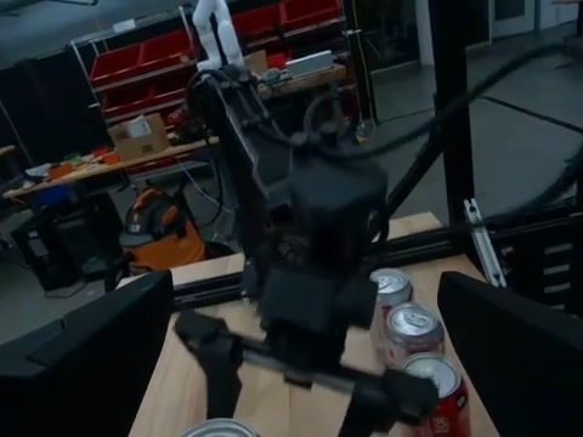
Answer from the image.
The z-distance from the camera to the spot at (354, 58) is 147.7 inches.
In camera coordinates, the spot at (422, 274) has a depth of 27.8 inches.
Relative to the camera, the spot at (498, 253) is deeper than the spot at (216, 117) by 8.0 inches.
Going straight from the spot at (498, 253) to the spot at (177, 200) covers 78.5 inches.
